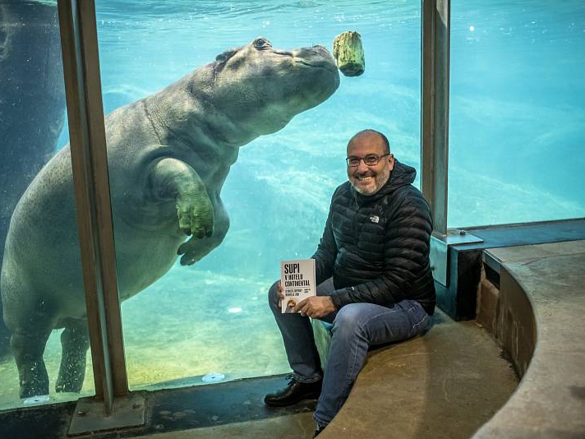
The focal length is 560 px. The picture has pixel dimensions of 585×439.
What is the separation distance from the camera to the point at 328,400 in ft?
8.72

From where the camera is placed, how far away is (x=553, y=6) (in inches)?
381

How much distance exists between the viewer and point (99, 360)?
3.31 metres

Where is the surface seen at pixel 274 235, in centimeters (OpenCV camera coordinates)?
(-59, 51, 1804)

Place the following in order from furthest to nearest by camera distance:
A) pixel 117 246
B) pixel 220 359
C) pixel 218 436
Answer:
pixel 220 359
pixel 117 246
pixel 218 436

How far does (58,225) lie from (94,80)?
1476 mm

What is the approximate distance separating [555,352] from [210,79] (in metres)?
3.58

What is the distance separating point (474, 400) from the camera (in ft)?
7.88

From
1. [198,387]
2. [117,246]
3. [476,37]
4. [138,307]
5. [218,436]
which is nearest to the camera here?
[218,436]

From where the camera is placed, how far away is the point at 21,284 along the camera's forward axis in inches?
165

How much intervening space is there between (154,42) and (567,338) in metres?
5.29

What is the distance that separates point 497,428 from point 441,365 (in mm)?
1468

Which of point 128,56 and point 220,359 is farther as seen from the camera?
point 220,359

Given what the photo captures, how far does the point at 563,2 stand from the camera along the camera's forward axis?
9.02m

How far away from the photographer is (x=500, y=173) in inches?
1614

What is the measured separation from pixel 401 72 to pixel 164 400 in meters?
3.34

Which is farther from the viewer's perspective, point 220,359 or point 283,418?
point 220,359

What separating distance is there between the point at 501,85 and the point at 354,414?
33618mm

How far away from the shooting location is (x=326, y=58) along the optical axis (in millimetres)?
4253

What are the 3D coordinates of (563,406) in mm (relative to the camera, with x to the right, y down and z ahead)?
(692, 477, 1419)

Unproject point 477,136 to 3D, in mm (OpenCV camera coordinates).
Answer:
(12880, -5797, 38753)

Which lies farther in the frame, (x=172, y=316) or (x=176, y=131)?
(x=172, y=316)

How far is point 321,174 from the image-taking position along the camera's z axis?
16390 mm
